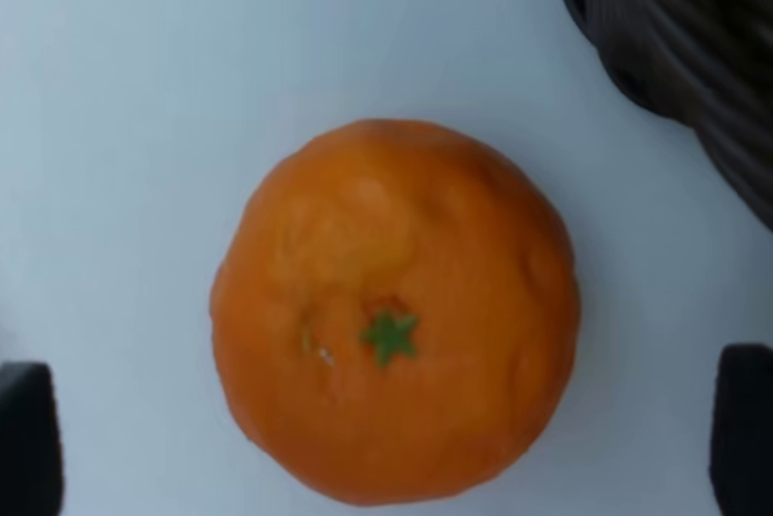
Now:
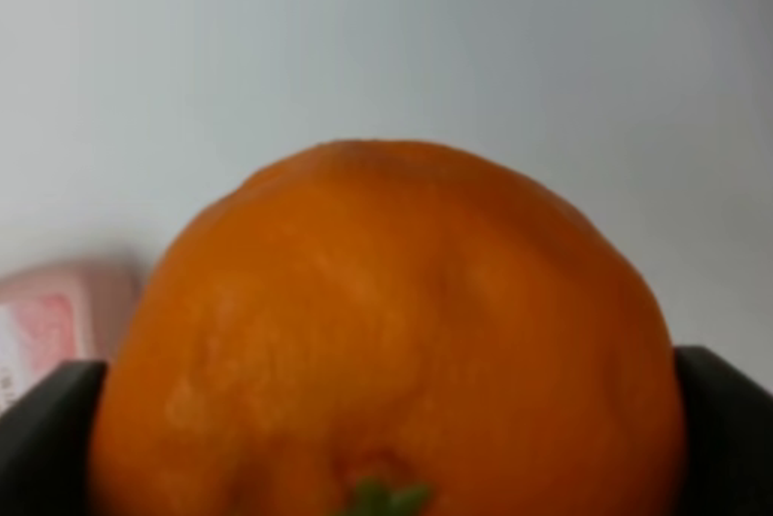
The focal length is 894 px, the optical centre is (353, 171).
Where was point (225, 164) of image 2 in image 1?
[134, 221]
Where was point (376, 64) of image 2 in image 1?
hidden
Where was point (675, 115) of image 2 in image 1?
[637, 359]
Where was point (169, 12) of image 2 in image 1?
[137, 24]
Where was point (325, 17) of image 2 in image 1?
[314, 104]
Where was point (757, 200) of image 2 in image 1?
[683, 478]
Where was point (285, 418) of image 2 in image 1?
moved
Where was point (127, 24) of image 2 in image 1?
[82, 16]
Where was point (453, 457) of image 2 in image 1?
moved
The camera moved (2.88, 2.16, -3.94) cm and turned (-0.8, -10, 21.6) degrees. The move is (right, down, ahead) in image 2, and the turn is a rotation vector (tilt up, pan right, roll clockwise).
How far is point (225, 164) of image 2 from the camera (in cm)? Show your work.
In image 1: (134, 221)
Lens distortion: small
Corrected for the turn = (134, 221) rotated by (0.8, 10, -21.6) degrees = (321, 254)
Shift in x = 321 - 225 = 96 px
Pixels from centre = 321 - 353 = -32 px
Depth = (focal length * move right - pixels from centre * move ahead) / shift = (894 * 2.88 - (-32) * (-3.94)) / 96 = (2574.72 - 126.08) / 96 = 2448.64 / 96 = 25.5 cm
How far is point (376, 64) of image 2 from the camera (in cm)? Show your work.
In image 1: hidden, so can't triangulate
Depth by eye ~ 24.7 cm
